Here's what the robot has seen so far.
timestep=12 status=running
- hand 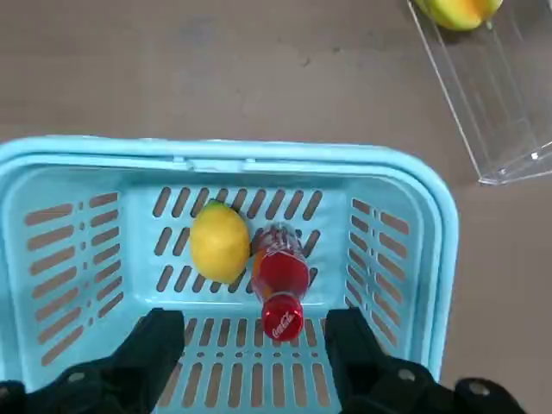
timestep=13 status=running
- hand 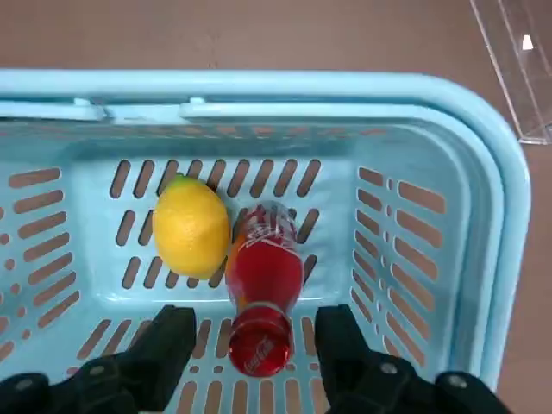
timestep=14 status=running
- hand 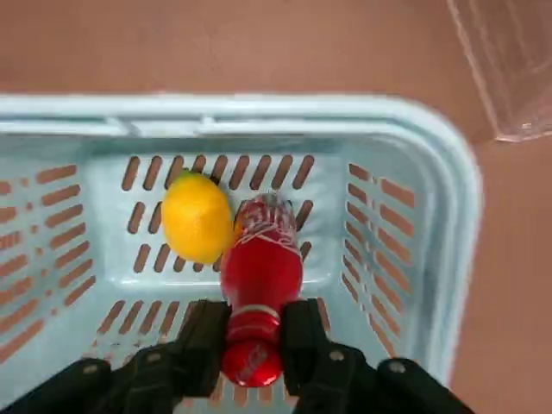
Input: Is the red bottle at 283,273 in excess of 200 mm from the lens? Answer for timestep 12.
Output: yep
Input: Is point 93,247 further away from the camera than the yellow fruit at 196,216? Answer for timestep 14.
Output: yep
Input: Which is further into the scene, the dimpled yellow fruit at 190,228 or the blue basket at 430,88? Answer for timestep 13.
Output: the dimpled yellow fruit
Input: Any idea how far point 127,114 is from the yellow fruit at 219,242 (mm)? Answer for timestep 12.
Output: ~179 mm
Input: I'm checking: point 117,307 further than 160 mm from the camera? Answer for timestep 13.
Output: yep
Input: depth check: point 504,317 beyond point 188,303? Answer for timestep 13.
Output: nope
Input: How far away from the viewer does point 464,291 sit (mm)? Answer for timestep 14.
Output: ~186 mm
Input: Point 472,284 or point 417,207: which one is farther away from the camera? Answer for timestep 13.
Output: point 417,207
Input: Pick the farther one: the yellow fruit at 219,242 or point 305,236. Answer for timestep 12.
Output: point 305,236
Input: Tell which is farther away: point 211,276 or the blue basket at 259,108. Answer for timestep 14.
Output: point 211,276
